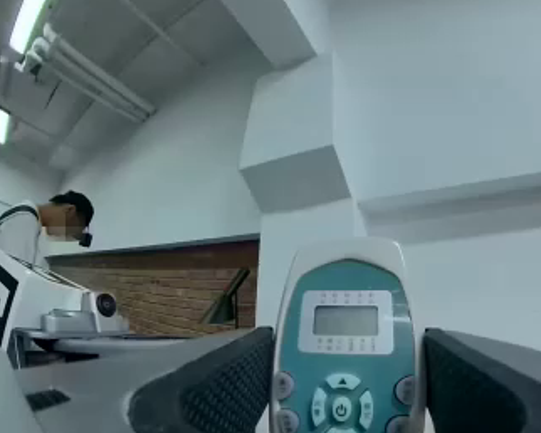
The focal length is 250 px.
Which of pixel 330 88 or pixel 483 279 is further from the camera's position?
pixel 330 88

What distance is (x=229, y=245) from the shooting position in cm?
145.5

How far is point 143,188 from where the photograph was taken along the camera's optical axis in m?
2.037

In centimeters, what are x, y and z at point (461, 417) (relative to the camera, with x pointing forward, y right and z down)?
(5.0, 5.2, 6.3)

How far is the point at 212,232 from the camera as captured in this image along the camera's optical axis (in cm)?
135.8

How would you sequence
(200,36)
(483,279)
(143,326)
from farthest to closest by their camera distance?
(200,36), (143,326), (483,279)

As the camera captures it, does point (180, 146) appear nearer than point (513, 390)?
No

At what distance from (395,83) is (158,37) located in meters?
2.146

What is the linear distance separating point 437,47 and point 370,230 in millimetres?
912

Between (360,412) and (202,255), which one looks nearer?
(360,412)

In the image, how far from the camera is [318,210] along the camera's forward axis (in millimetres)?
933

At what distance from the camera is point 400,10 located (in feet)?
3.427

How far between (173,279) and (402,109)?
1.639m

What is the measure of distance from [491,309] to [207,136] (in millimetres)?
1805

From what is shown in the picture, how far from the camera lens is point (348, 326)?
8.7 cm

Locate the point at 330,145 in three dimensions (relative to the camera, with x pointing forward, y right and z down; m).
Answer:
(0.798, 0.188, -0.236)

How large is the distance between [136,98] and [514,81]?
10.025 ft

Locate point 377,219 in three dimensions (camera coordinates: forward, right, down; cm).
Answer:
(97.2, 43.2, 1.2)

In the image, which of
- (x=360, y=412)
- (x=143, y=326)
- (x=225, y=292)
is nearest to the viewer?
(x=360, y=412)

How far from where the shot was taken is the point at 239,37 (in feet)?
6.336

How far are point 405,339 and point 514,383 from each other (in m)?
0.043

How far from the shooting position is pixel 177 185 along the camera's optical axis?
5.670 ft

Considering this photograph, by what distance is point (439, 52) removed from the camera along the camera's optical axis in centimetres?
83.1
